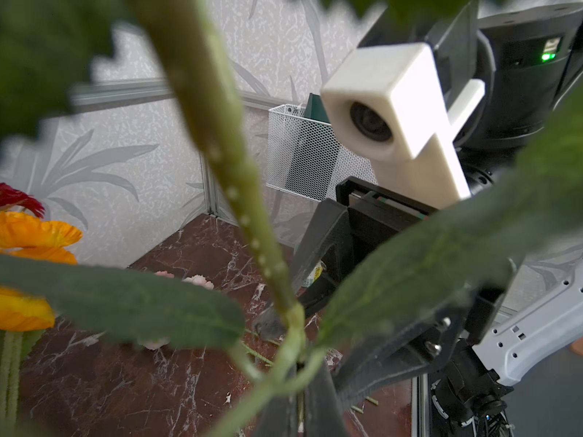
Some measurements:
Query: What's the camera's distance to point [173, 417]?
Result: 16.1 inches.
Query: Does point [318, 372] lie beyond 2 inches of the camera? Answer yes or no.
Result: Yes.
Query: Which lies at the greater depth: point [102, 136] or point [121, 391]?
Result: Point [102, 136].
Query: is the camera less than 9.5 inches away from point [106, 93]
Answer yes or no.
Result: No.
Query: Is point [303, 353] or point [574, 46] the nearer one?
Result: Point [303, 353].
Query: how far apart point [318, 372] and point [173, 417]
Result: 18.5 inches.
Query: Straight-line distance, point [121, 391] to point [102, 136]?
Result: 18.3 inches.
